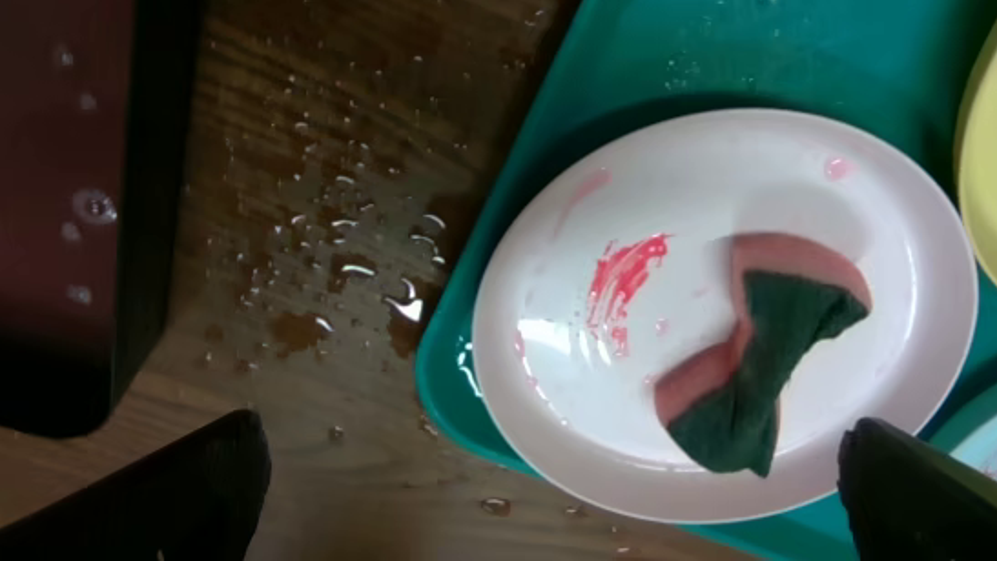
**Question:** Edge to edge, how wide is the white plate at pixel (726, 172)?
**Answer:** 18.7cm

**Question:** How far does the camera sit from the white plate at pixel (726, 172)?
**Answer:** 21.2cm

